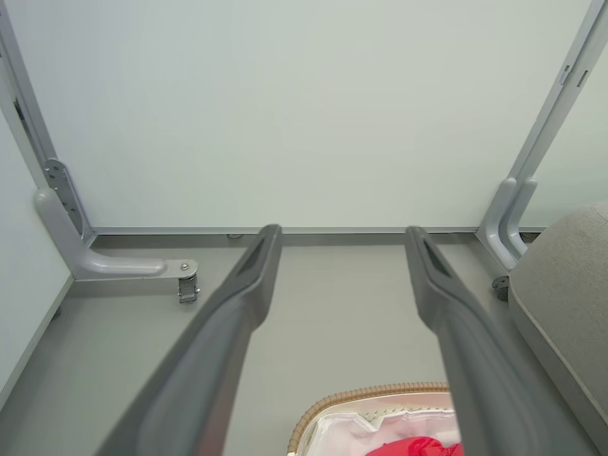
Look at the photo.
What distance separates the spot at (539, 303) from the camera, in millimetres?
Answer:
The camera is 510 mm from the spot at (539, 303).
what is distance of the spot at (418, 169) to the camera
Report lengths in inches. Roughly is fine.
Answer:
27 in, roughly.
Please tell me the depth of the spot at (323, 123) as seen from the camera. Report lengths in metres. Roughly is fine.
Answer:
Approximately 0.61 m.
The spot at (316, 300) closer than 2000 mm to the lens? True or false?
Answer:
true
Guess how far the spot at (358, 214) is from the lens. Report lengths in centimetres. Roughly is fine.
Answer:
About 75 cm from the camera.
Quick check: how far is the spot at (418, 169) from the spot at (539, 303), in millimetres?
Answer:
I'd say 368 mm.
